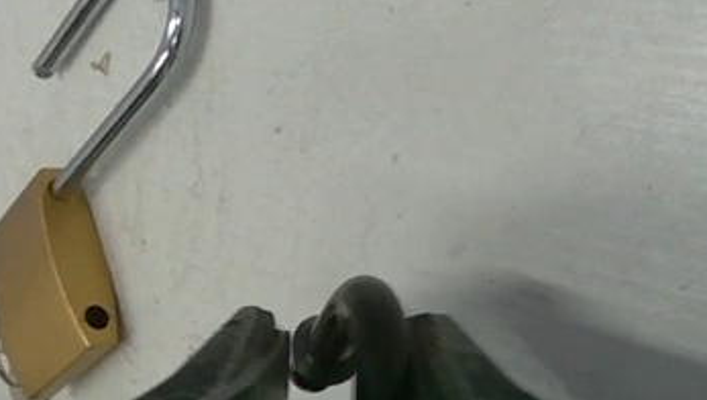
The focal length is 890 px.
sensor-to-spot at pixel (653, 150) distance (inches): 5.4
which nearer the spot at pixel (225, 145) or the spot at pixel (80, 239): spot at pixel (225, 145)
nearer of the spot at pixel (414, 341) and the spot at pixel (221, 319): spot at pixel (414, 341)
